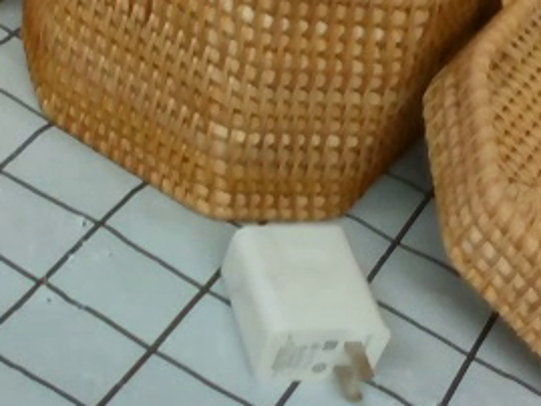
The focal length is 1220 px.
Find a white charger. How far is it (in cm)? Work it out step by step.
Pixel: (304, 302)
Endpoints: (282, 225), (327, 375)
Size in the image = √((327 − 282)² + (375 − 225)²) = 157 px
Physical size ≈ 5.8 cm
Depth = focal length × physical size / size in the image = 1220 × 5.8 / 157 = 45.1 cm
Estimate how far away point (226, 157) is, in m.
0.47
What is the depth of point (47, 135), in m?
0.50
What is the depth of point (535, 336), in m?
0.42
